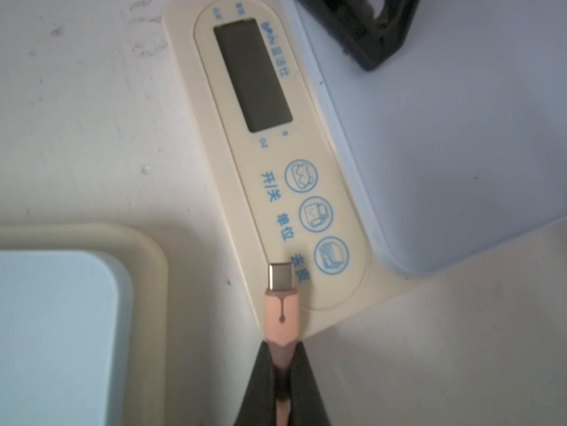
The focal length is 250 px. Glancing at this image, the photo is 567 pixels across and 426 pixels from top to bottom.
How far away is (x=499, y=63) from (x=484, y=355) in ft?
0.363

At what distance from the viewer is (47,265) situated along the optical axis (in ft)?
0.220

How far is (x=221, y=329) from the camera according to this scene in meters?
0.095

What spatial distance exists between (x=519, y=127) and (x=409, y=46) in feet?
0.165

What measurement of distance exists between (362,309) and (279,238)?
0.040 metres

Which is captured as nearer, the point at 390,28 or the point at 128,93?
the point at 390,28

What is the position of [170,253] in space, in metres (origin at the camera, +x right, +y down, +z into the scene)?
(-0.043, 0.014, 0.095)

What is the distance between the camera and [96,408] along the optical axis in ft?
0.206

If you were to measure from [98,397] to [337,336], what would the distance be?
0.257 feet

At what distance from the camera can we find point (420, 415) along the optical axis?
3.93 inches

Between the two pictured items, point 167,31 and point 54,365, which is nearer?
point 54,365

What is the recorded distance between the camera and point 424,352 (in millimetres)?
104

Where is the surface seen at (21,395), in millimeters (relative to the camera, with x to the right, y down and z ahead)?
(-66, 43, 63)

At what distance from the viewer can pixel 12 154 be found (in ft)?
0.314

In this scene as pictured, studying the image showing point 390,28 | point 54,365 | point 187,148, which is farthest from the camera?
point 187,148

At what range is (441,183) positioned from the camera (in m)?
0.090

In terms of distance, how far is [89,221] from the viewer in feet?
0.307

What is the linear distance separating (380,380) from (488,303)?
5.8cm

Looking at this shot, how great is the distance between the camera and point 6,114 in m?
0.098

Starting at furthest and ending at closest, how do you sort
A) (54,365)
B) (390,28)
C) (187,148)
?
(187,148) → (390,28) → (54,365)

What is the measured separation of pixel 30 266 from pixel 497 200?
14.8cm

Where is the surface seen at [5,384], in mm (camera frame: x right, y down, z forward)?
(-71, 40, 63)
